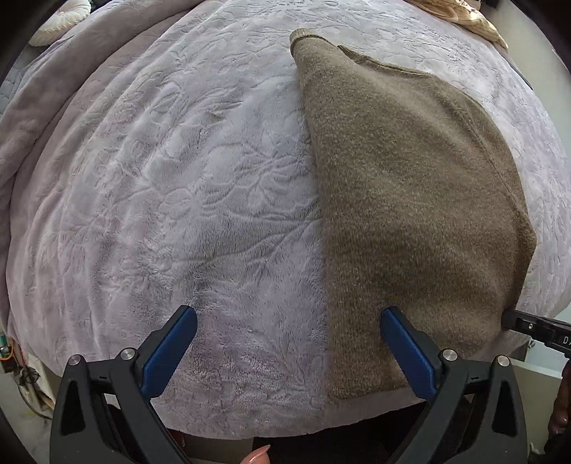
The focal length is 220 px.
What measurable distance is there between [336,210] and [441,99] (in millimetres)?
177

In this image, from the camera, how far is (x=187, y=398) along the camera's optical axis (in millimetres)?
148

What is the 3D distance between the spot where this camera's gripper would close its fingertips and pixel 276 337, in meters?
0.038

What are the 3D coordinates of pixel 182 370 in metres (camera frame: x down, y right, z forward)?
(0.105, -0.085, 0.148)

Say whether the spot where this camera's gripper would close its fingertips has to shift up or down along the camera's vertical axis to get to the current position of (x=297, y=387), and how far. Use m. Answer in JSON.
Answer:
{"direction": "down", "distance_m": 0.076}

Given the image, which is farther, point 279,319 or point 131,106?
point 131,106

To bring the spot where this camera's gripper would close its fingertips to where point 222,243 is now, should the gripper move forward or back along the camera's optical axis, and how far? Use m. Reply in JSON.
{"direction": "forward", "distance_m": 0.027}

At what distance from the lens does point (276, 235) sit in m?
0.159

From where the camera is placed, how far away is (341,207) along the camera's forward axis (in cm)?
12.7

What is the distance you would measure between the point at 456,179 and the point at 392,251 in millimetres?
84

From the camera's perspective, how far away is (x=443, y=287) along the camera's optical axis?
0.115 m

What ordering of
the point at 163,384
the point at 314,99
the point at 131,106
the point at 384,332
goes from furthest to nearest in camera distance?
the point at 131,106 → the point at 314,99 → the point at 384,332 → the point at 163,384

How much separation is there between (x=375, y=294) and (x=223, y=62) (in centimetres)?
27.9

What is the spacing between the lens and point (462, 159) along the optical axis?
0.418ft

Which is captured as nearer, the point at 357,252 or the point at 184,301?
the point at 357,252

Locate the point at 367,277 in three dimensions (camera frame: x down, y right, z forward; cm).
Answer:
(1.9, 4.8, 12.2)

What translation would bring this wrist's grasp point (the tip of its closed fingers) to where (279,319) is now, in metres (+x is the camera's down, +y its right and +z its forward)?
(0.019, -0.004, 0.021)

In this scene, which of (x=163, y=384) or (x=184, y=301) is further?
(x=184, y=301)

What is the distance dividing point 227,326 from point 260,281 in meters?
0.043

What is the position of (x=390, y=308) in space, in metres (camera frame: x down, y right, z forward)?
(0.036, 0.058, 0.109)

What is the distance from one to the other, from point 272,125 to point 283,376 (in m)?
0.204

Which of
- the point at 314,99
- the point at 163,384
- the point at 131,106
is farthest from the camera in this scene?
the point at 131,106

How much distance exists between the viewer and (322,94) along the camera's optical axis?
0.446 ft

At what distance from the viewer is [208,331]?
0.151 meters

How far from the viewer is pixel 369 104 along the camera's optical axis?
12.9 centimetres

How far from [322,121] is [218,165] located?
3.48 inches

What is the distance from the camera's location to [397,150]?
0.126 m
